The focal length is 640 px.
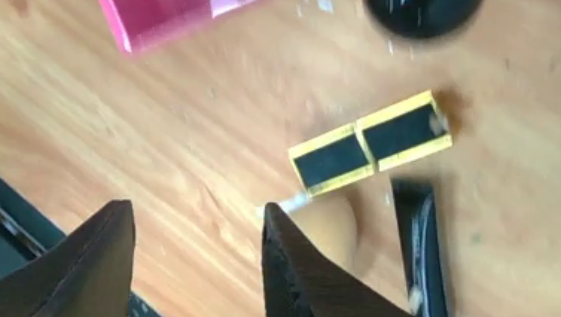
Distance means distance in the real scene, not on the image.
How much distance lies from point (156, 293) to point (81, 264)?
302 millimetres

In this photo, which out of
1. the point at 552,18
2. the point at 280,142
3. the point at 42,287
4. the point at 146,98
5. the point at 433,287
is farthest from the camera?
the point at 146,98

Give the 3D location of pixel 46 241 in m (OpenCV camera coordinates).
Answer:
(-0.160, 0.057, 0.425)

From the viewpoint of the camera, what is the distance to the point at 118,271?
0.405 feet

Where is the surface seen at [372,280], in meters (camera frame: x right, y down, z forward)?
(0.046, 0.062, 0.336)

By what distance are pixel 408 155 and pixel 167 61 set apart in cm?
14.5

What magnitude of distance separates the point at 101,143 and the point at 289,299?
31.2 centimetres

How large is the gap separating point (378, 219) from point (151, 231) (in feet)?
0.46

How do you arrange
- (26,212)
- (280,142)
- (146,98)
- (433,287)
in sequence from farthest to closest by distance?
(26,212), (146,98), (280,142), (433,287)

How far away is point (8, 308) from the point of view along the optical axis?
81 mm

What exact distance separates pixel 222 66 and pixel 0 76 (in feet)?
0.54

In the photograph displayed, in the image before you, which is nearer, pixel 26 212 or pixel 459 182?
pixel 459 182

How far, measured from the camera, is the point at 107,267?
113mm

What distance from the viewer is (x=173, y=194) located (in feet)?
1.22

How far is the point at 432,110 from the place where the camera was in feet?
0.93

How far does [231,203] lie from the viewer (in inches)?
14.08

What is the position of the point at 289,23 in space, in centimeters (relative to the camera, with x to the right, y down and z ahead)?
(0.4, -6.9, 32.3)

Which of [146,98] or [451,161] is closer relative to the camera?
[451,161]

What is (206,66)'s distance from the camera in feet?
1.13

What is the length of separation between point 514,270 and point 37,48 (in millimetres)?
296

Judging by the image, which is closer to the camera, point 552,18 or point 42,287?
point 42,287

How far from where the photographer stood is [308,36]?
32.1 centimetres

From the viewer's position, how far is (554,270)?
30.2cm
